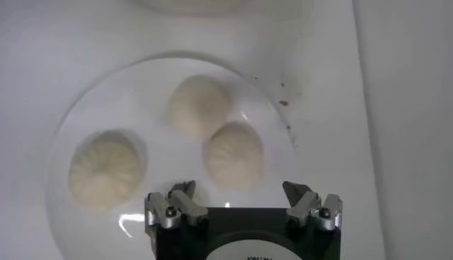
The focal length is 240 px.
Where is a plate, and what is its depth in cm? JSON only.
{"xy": [122, 107], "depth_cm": 30.4}
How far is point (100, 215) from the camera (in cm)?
28.8
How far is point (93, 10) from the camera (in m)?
0.326
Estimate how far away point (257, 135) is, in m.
0.340
